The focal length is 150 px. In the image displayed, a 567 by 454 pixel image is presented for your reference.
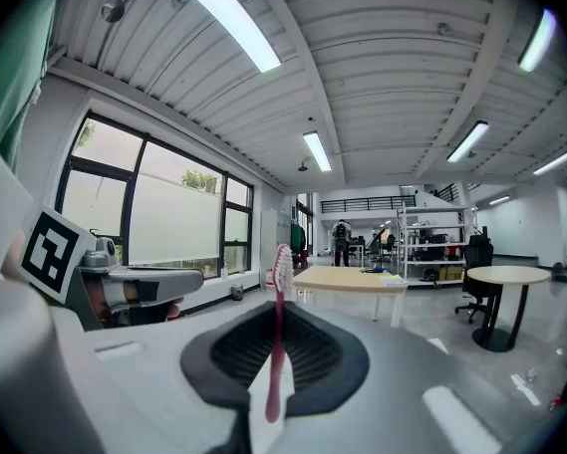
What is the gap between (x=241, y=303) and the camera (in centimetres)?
246.2

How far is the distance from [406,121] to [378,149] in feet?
2.56

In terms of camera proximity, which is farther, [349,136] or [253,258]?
[253,258]

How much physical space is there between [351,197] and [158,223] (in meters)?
5.23

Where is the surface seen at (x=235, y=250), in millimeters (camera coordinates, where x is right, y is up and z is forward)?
(-1088, -535, 3291)

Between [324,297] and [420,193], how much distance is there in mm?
4556

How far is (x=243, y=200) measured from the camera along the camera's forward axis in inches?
140.12

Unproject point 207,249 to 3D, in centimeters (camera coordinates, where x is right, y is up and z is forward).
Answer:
(-141.7, -42.2, 260.6)

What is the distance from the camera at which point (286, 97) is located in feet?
4.94

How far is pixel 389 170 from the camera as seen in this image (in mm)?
3169

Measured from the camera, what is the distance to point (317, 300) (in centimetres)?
259.4

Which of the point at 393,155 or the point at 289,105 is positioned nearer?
the point at 289,105

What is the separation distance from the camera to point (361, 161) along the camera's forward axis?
9.707 ft

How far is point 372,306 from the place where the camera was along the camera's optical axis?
7.054ft

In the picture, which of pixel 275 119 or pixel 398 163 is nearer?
pixel 275 119

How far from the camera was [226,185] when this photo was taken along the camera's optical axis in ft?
9.64

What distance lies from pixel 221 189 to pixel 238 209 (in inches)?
23.60
